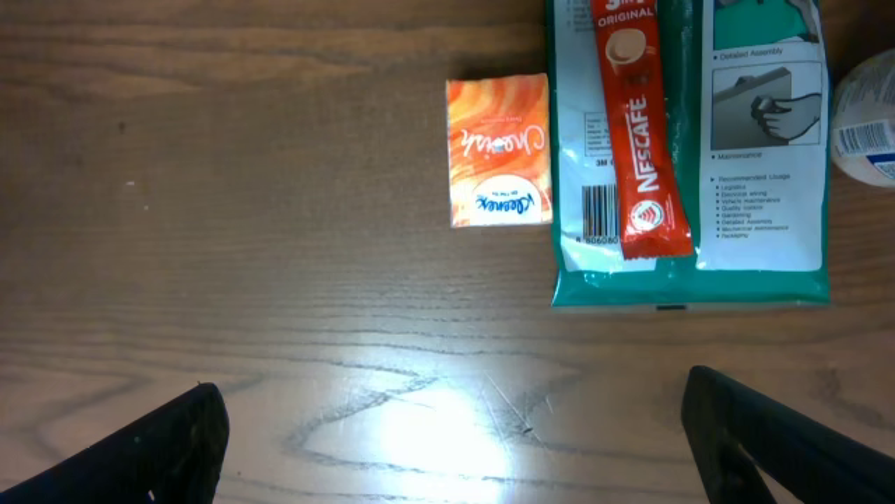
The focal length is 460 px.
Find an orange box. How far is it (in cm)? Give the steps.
Position in the image: (498, 107)
Opposite edges: (497, 79), (503, 224)
Span in the image = √((503 - 497)² + (224 - 79)²) = 145 px
True span ≈ 7.1 cm
Depth = focal length × true span / span in the image = 460 × 7.1 / 145 = 22.5 cm
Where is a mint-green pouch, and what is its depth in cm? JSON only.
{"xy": [747, 91], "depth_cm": 21.5}
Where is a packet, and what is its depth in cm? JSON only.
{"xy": [653, 219], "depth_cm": 22.4}
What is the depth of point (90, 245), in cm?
29.1
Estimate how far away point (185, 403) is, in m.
0.08
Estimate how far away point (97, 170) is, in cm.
28.4
